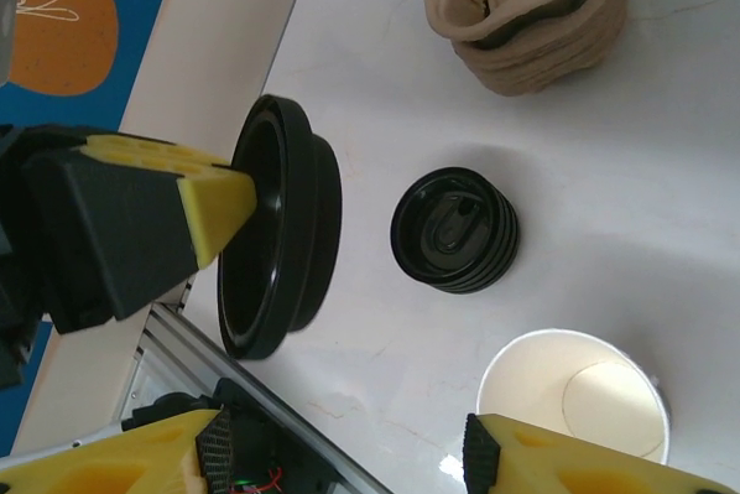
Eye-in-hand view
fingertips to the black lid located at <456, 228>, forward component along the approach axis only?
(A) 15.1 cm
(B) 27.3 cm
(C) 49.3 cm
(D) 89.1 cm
(B)
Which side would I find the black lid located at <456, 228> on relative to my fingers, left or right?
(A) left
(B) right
(B)
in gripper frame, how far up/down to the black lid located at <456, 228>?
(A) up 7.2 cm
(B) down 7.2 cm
(B)
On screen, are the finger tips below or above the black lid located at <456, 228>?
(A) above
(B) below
(B)
